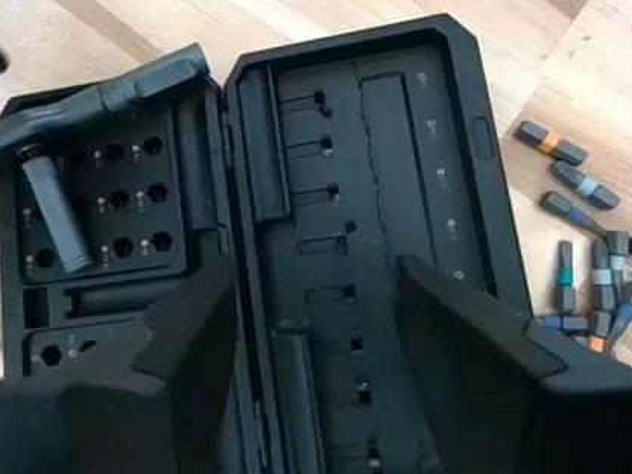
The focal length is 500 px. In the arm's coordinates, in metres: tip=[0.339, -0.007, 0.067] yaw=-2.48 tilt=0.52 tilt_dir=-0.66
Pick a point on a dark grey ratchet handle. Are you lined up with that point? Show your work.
Dark grey ratchet handle: at (20, 132)
Spot straight below the gripper: (332, 281)
Gap right in the image ≈ -0.108 m
Gap up in the image ≈ 0.051 m
Image right, in the arm's axes = (cos(yaw), sin(yaw)) = (cos(-2.48), sin(-2.48)) = (-0.789, -0.614)
Image up, in the arm's axes = (-sin(yaw), cos(yaw)) = (0.614, -0.789)
Move = gap right * image right + gap up * image up = -0.108 * (-0.789, -0.614) + 0.051 * (0.614, -0.789) = (0.117, 0.026) m
Target = tip + move = (0.339, -0.007) + (0.117, 0.026) = (0.456, 0.019) m
Length of the move = sqrt(0.117^2 + 0.026^2) = 0.120 m
Lined up (within 0.02 m)? 0.120 >= 0.02, so no
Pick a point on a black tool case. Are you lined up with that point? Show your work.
Black tool case: at (322, 216)
Spot straight below the gripper: (332, 281)
Gap right in the image ≈ -0.003 m
Gap up in the image ≈ 0.022 m
Image right, in the arm's axes = (cos(yaw), sin(yaw)) = (cos(-2.48), sin(-2.48)) = (-0.789, -0.614)
Image up, in the arm's axes = (-sin(yaw), cos(yaw)) = (0.614, -0.789)
Move = gap right * image right + gap up * image up = -0.003 * (-0.789, -0.614) + 0.022 * (0.614, -0.789) = (0.016, -0.016) m
Target = tip + move = (0.339, -0.007) + (0.016, -0.016) = (0.355, -0.023) m
Length of the move = sqrt(0.016^2 + (-0.016)^2) = 0.023 m
Lined up (within 0.02 m)? 0.023 >= 0.02, so no
